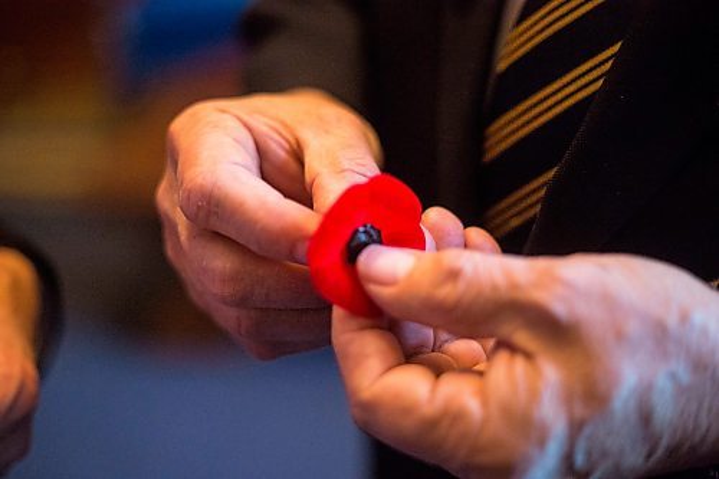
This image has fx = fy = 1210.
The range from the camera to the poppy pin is 34.8 cm.
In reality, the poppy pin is 4.0 cm wide.
